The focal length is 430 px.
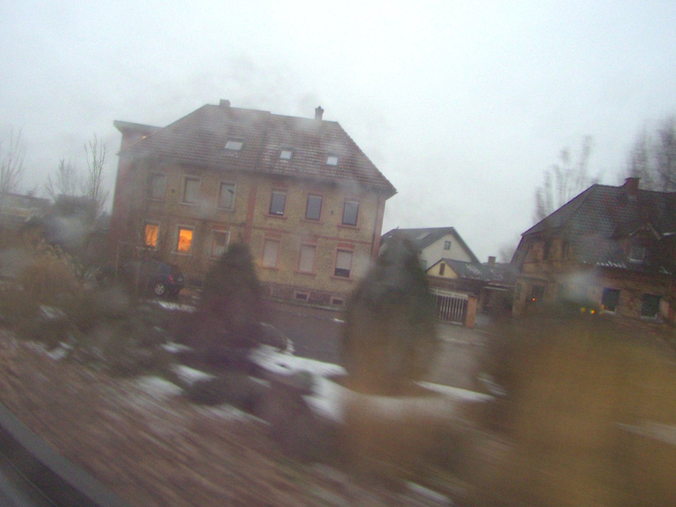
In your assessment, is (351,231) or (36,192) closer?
(36,192)

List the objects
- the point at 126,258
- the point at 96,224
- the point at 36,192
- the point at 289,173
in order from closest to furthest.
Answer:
1. the point at 126,258
2. the point at 96,224
3. the point at 36,192
4. the point at 289,173

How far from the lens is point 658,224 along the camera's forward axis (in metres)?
8.77

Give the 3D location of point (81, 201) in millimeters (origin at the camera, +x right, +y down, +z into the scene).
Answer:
(-8114, -1583, 13216)

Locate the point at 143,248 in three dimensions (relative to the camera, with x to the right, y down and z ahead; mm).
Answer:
(-5364, -128, 11565)

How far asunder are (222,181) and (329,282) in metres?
8.90

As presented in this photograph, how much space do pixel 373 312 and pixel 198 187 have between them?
72.9 ft

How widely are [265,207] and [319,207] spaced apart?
129 inches

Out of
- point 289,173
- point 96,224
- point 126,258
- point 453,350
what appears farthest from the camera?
point 289,173

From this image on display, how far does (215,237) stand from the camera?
26.4m

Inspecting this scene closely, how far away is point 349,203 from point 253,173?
20.0ft

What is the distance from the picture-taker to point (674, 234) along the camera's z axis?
359 inches

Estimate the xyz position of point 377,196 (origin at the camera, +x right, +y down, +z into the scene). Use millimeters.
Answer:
(2335, -3300, 26140)

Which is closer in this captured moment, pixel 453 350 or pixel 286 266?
pixel 453 350

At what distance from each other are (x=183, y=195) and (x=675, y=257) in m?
24.3

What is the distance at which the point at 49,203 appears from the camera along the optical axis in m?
12.8

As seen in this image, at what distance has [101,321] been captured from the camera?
6963 millimetres

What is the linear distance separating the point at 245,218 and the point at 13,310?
67.2ft

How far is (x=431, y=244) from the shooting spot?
4843 cm

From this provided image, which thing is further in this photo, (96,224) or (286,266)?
(286,266)

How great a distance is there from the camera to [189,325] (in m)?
6.06

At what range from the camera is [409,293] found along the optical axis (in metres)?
6.69

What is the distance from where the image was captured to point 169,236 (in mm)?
26210
